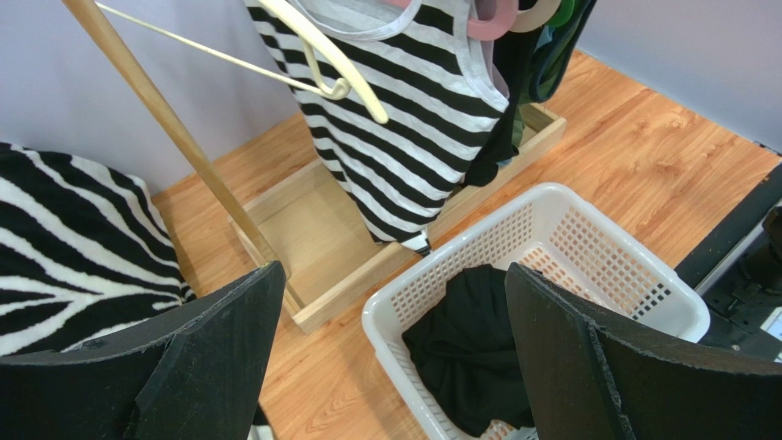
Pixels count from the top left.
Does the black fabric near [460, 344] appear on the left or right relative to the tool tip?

Right.

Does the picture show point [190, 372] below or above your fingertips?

Below.

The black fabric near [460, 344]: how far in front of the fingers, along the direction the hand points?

Roughly 0.119 metres.

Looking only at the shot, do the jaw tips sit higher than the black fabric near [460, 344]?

Yes.

